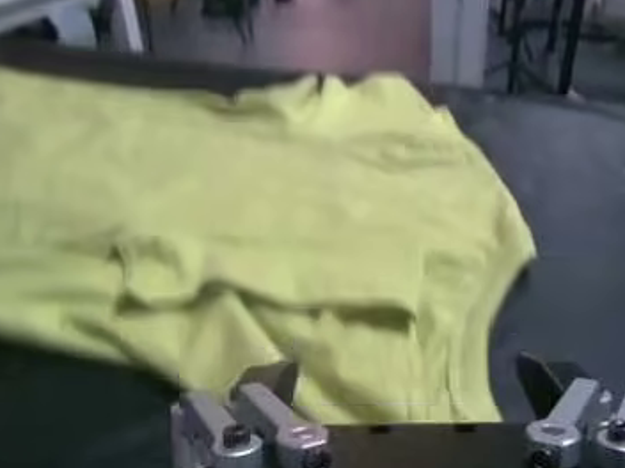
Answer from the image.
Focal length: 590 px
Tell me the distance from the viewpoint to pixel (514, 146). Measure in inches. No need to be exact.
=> 18 inches.
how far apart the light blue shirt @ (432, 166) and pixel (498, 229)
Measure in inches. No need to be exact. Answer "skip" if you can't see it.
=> skip
